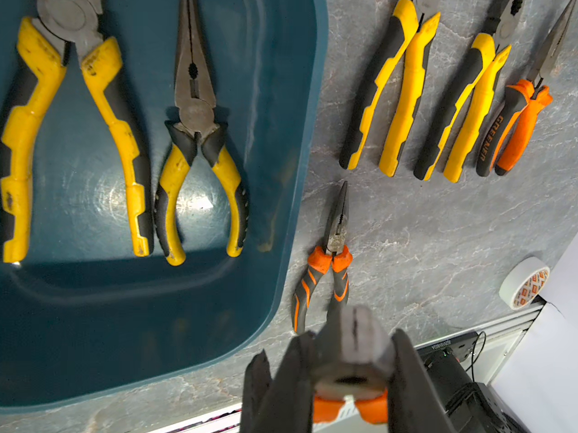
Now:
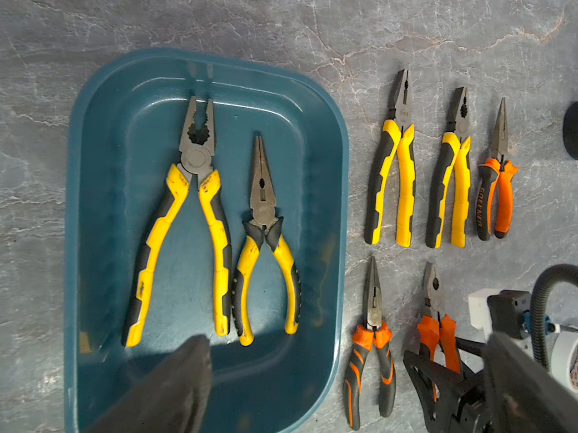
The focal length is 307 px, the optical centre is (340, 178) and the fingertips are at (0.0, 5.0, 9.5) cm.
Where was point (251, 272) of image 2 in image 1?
[179, 190]
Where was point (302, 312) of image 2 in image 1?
[248, 236]
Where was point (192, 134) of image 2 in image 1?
out of view
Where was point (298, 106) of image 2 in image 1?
out of view
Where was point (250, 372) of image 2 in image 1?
[181, 287]
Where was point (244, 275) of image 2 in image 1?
[169, 193]
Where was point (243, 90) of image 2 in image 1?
out of view
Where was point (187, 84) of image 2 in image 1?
out of view
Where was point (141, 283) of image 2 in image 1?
[6, 194]
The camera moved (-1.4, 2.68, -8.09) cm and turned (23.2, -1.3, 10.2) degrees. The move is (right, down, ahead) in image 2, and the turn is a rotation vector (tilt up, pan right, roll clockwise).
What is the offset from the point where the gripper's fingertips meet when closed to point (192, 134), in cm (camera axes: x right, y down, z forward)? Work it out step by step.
In image 1: out of view, so can't triangulate
Estimated depth: about 23.5 cm
Right of the camera: about -11.4 cm
Down from the camera: about -3.2 cm
Offset = (right, down, depth) - fingertips = (-11.4, -3.2, 23.5) - (0.0, 5.0, 9.5) = (-11.4, -8.2, 14.0) cm
Would closing now pinch that exact spot? no
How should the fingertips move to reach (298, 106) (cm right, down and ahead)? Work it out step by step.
In image 1: out of view, so can't triangulate
Estimated depth: about 26.0 cm
Right of the camera: about -3.6 cm
Down from the camera: about -5.7 cm
Offset = (right, down, depth) - fingertips = (-3.6, -5.7, 26.0) - (0.0, 5.0, 9.5) = (-3.6, -10.7, 16.5) cm
Would closing now pinch that exact spot? no
